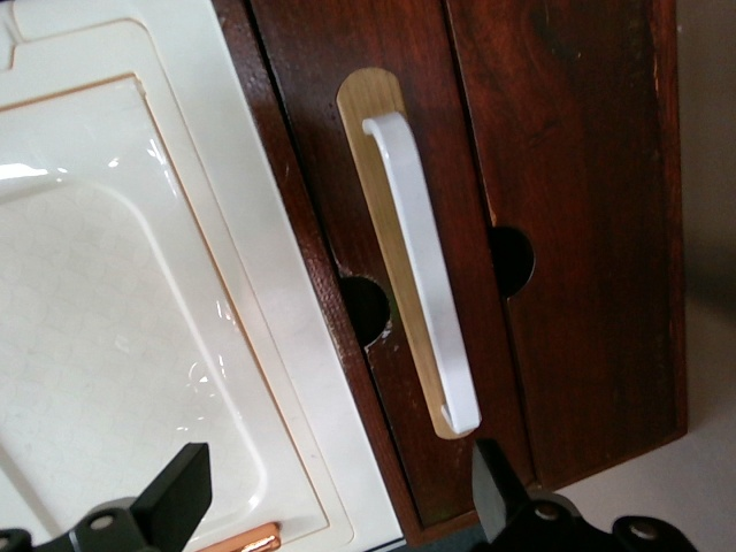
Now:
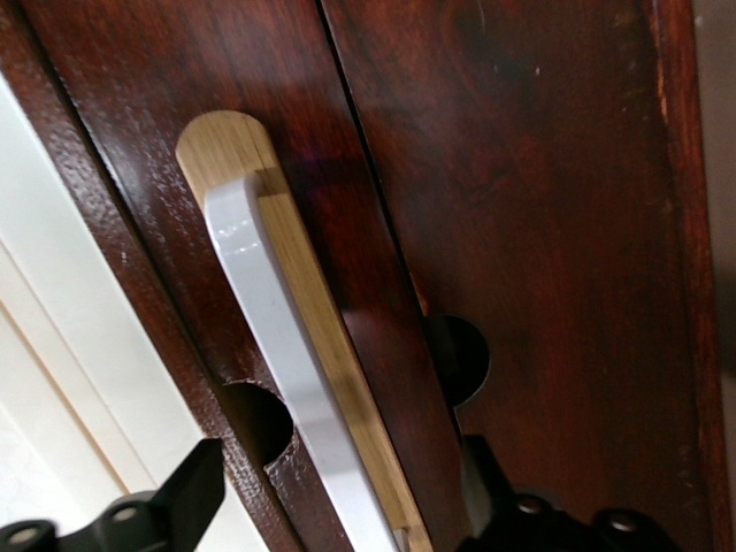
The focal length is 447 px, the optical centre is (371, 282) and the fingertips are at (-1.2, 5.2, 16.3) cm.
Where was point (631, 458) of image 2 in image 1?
[624, 343]
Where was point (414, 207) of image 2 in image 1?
[493, 146]
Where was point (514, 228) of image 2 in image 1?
[557, 165]
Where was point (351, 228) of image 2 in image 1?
[447, 159]
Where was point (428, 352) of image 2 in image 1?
[490, 256]
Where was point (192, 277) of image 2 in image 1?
[332, 191]
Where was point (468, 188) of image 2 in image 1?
[529, 134]
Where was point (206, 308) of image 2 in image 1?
[339, 216]
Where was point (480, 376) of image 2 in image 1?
[526, 275]
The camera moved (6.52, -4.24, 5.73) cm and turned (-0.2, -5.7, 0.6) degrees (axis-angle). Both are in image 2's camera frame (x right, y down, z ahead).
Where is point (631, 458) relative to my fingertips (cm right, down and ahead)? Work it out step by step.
Same point in image 1: (624, 343)
Lens distortion: small
Without the rotation = (624, 343) rotated by (0.2, 5.7, -0.6) degrees = (687, 342)
Shift in y = 342 - 458 = -116 px
Pixels from centre = 342 - 282 = 60 px
Depth = (focal length · move down - pixels from centre · move ahead) / shift = (447 · (-4.24) - 60 · 5.73) / (-116) = (-1895.28 - 343.8) / (-116) = -2239.08 / (-116) = 19.3 cm
Right of the camera = (x - centre x) · depth / focal length = (631 - 371) · 19.3 / 447 = 11.2 cm
Down from the camera = (y - centre y) · depth / focal length = (458 - 282) · 19.3 / 447 = 7.6 cm
From the fingertips = (right, down, depth) - fingertips = (11.2, 7.6, 19.3) - (-1.2, 5.2, 16.3) = (12.4, 2.4, 3.0) cm
Between the fingers? no
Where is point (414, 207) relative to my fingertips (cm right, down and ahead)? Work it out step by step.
Same point in image 1: (493, 146)
Lens distortion: small
Without the rotation = (493, 146) rotated by (0.2, 5.7, -0.6) degrees = (541, 138)
Shift in x = 541 - 414 = 127 px
Pixels from centre = 541 - 371 = 170 px
Depth = (focal length · move right - pixels from centre · move ahead) / shift = (447 · 6.52 - 170 · 5.73) / 127 = (2914.44 - 974.1) / 127 = 1940.34 / 127 = 15.3 cm
Right of the camera = (x - centre x) · depth / focal length = (414 - 371) · 15.3 / 447 = 1.5 cm
Down from the camera = (y - centre y) · depth / focal length = (207 - 282) · 15.3 / 447 = -2.6 cm
From the fingertips = (right, down, depth) - fingertips = (1.5, -2.6, 15.3) - (-1.2, 5.2, 16.3) = (2.7, -7.8, -1.0) cm
Between the fingers? no
